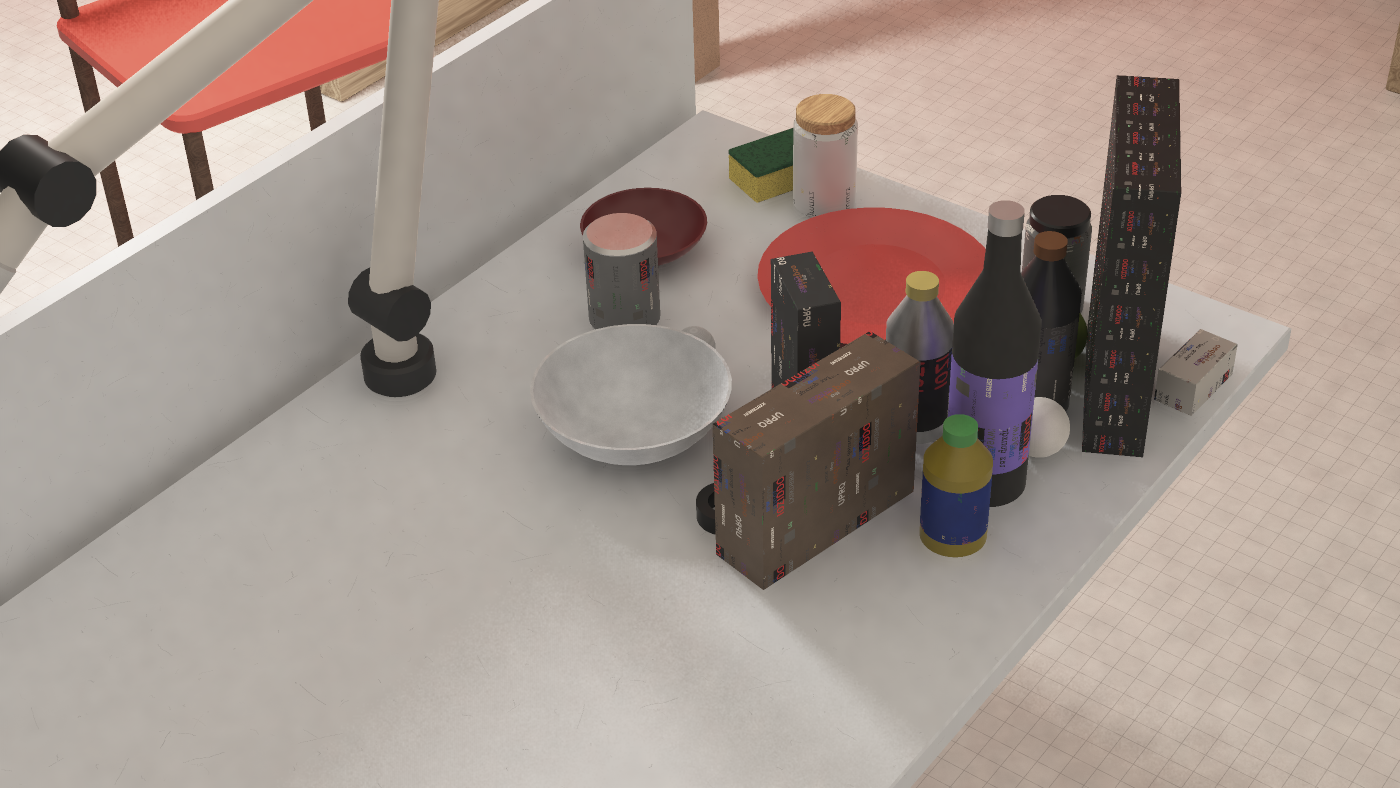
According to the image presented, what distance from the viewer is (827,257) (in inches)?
85.80

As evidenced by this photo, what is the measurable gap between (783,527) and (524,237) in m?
0.606

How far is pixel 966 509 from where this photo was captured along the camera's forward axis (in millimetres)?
1784

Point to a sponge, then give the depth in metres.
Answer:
(763, 166), 2.257 metres

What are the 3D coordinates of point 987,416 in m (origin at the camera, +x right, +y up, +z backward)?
(0.254, -0.020, -1.803)

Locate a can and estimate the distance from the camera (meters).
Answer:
[621,271], 2.026 meters

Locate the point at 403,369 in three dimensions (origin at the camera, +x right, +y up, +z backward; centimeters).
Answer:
(-29.1, 2.4, -199.8)

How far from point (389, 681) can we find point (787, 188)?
81.7 centimetres

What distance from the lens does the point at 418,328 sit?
78.26 inches

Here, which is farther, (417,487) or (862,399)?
(417,487)

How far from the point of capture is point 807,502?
1.775 metres

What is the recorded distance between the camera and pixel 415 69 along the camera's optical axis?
6.079 ft

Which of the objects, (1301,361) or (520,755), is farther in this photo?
(1301,361)

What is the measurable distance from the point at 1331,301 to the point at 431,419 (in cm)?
178.1

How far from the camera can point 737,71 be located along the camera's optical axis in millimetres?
3847

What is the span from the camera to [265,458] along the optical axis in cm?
195.1

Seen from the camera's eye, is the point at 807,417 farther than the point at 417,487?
No

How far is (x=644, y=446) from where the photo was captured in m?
1.944

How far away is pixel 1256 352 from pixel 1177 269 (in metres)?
1.303
